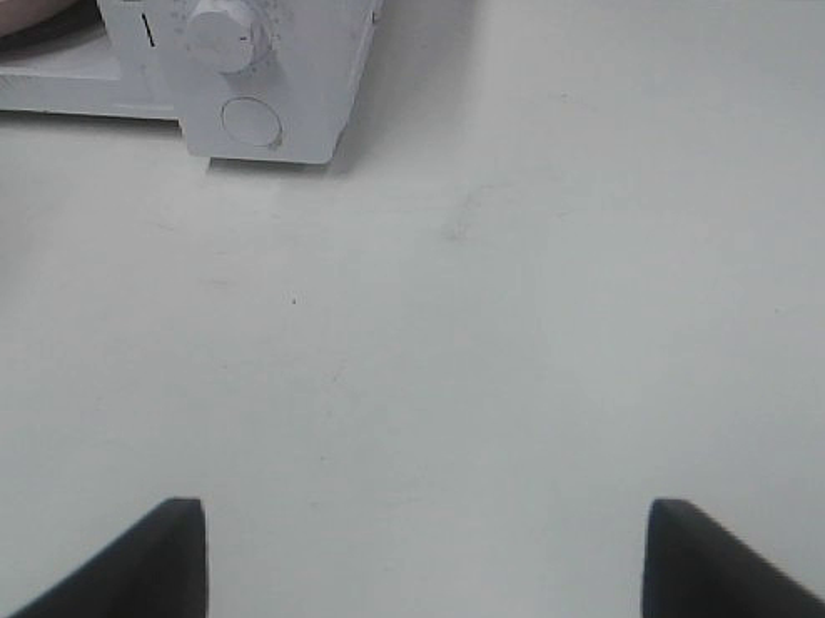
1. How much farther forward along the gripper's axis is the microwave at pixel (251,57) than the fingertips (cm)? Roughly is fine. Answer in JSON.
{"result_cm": 37}
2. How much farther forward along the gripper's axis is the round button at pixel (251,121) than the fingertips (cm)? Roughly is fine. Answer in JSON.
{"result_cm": 41}
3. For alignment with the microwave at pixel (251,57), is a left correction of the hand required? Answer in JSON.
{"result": true}
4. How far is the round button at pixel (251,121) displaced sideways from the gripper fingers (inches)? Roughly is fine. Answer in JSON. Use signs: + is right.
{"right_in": -4}
